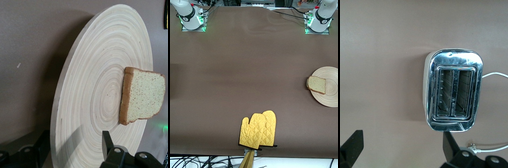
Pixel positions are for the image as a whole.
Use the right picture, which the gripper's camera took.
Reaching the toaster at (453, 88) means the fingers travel 12.8 centimeters to the right, 2.0 centimeters up and 22.8 centimeters forward.
